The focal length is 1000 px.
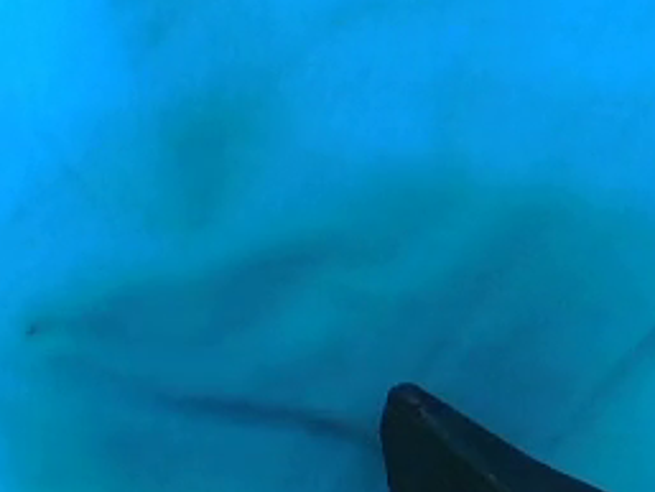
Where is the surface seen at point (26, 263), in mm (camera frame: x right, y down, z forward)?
(-53, 3, 170)

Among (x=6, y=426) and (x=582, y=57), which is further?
(x=6, y=426)

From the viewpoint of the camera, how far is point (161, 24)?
15.7 cm

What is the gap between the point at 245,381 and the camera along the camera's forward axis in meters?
0.169

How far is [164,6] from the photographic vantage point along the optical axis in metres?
0.156

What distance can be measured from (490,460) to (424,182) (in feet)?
0.178

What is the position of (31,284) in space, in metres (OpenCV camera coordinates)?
(-0.052, 0.007, 0.171)

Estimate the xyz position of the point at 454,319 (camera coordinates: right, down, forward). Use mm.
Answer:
(19, 12, 161)

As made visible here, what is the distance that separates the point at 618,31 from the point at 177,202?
7.0cm

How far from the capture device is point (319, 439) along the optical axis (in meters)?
0.169

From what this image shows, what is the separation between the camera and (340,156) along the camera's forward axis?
15.8cm

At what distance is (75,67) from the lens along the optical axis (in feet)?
0.528

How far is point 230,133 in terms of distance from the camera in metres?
0.160

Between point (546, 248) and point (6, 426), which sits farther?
point (6, 426)

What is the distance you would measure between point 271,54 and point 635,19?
5.1 cm

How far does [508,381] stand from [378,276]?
2.6 centimetres

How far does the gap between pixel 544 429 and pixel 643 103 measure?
0.051m

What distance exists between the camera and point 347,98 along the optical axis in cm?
15.5

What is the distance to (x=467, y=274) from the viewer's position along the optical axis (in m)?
0.158
